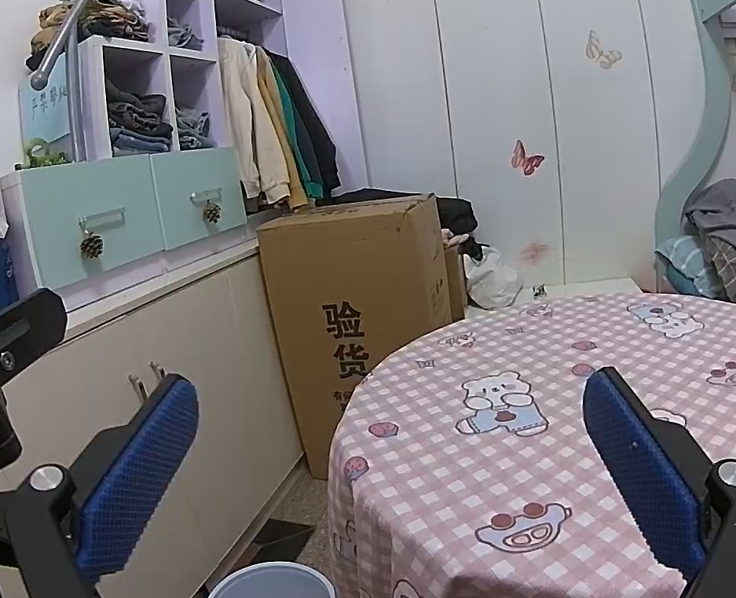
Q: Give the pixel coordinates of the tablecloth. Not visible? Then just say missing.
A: (547,422)
